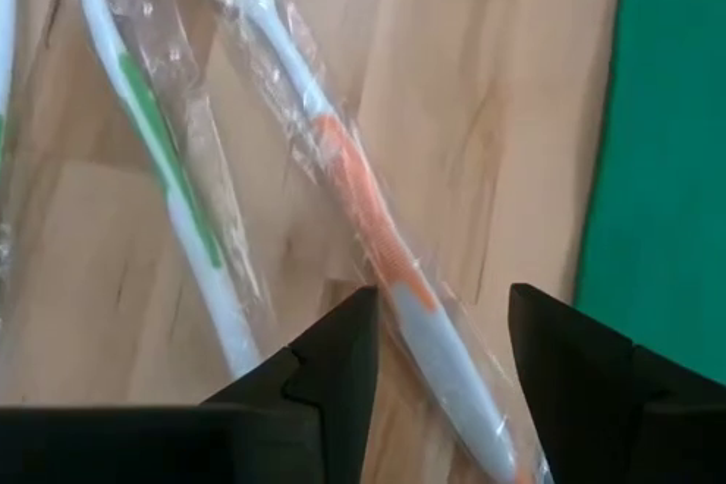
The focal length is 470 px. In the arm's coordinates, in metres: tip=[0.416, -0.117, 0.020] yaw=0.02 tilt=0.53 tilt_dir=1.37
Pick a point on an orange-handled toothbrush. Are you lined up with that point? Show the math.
Orange-handled toothbrush: pixel (367, 220)
Spot straight below the gripper: (434, 298)
Offset right in the image ≈ -0.020 m
Offset up in the image ≈ 0.021 m
Image right, in the arm's axes = (cos(yaw), sin(yaw)) = (cos(0.02), sin(0.02)) = (1.000, 0.020)
Image up, in the arm's axes = (-sin(yaw), cos(yaw)) = (-0.020, 1.000)
Move = offset right · image right + offset up · image up = -0.020 · (1.000, 0.020) + 0.021 · (-0.020, 1.000) = (-0.020, 0.021) m
Goal = tip + move = (0.416, -0.117) + (-0.020, 0.021) = (0.396, -0.096) m
Distance to move = √((-0.020)² + 0.021²) = 0.029 m
Lined up (within 0.02 m)? 0.029 ≥ 0.02, so no
